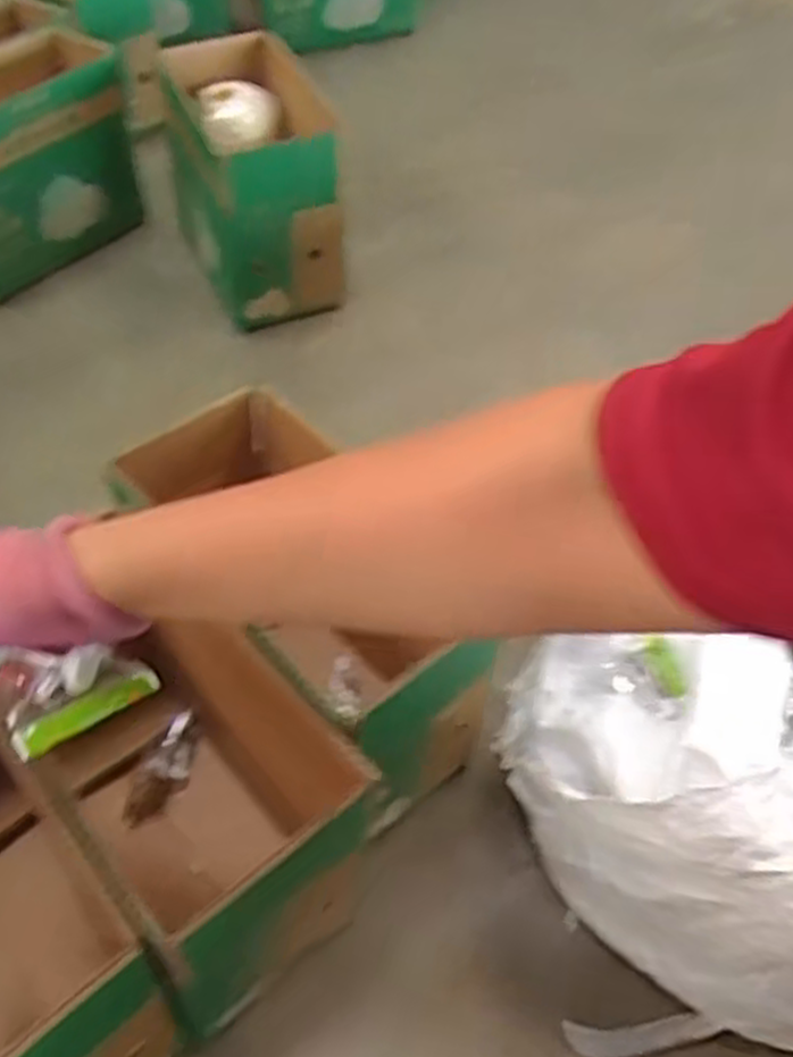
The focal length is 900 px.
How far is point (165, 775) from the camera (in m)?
0.719
